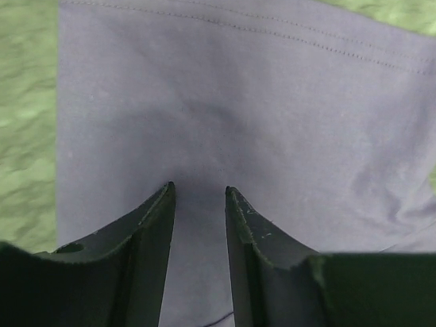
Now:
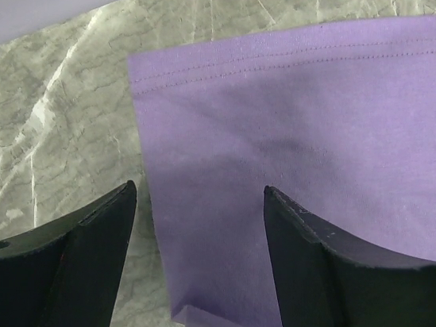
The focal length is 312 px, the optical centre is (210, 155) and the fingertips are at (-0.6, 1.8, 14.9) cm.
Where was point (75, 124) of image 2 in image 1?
out of view
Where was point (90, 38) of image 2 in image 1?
out of view
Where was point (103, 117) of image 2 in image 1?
[9, 9]
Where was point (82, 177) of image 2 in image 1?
out of view
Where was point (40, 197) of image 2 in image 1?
out of view
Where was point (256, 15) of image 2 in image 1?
out of view
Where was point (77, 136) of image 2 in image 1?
out of view
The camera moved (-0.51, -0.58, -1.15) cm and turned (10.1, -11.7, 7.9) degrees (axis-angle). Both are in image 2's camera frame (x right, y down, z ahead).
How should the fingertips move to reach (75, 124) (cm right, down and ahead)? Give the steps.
In image 1: out of view, so can't triangulate
Depth by eye ≈ 16.3 cm
Right of the camera = (x - centre x) · depth / focal length = (75 - 210) · 16.3 / 312 = -7.1 cm
Down from the camera = (y - centre y) · depth / focal length = (124 - 155) · 16.3 / 312 = -1.6 cm
From the fingertips = (right, down, depth) - fingertips = (-7.1, -1.6, 16.3) - (-0.6, 1.8, 14.9) = (-6.5, -3.4, 1.4) cm
Would closing now pinch that exact spot? no
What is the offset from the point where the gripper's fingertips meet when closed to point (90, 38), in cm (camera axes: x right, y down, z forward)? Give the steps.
In image 1: out of view, so can't triangulate
Depth by eye ≈ 16.2 cm
Right of the camera = (x - centre x) · depth / focal length = (90 - 210) · 16.2 / 312 = -6.2 cm
Down from the camera = (y - centre y) · depth / focal length = (38 - 155) · 16.2 / 312 = -6.1 cm
From the fingertips = (right, down, depth) - fingertips = (-6.2, -6.1, 16.2) - (-0.6, 1.8, 14.9) = (-5.6, -7.9, 1.3) cm
Would closing now pinch that exact spot? no
